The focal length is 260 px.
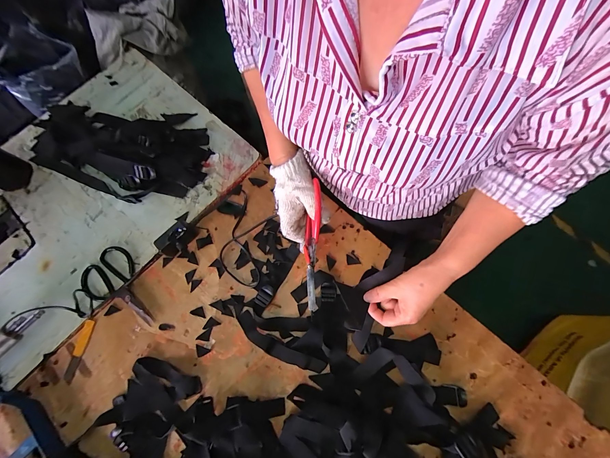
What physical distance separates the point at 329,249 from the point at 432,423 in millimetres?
329

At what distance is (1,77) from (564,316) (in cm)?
238.6

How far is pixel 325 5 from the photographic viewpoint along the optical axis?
0.181 metres

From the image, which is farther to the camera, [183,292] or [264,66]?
[183,292]

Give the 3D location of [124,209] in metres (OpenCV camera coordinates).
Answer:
(-0.395, -0.042, 0.567)

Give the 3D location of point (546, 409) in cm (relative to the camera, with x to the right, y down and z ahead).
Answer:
(40.1, 29.9, 43.2)

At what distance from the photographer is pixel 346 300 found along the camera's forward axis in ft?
1.328

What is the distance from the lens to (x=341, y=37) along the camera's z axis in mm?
188

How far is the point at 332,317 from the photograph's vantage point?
0.476m

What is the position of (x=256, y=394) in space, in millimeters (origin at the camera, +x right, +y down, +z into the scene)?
(-85, 292, 458)

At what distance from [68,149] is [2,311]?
0.343 metres

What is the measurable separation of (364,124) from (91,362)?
0.609 meters

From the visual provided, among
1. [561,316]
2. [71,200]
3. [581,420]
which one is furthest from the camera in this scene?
[561,316]

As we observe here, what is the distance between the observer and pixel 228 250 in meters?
0.539

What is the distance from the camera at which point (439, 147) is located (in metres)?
0.225

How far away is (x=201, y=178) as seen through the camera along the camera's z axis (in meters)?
0.578

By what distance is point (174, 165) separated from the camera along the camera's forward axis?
552 millimetres

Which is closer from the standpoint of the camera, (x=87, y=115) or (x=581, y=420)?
(x=581, y=420)

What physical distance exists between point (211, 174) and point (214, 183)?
2.5 cm

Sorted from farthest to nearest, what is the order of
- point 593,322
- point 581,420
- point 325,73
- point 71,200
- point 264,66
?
point 593,322, point 71,200, point 581,420, point 264,66, point 325,73

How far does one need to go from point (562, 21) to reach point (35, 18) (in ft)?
6.404

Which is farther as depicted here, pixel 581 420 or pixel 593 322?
pixel 593 322

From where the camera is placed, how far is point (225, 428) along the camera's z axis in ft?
1.307
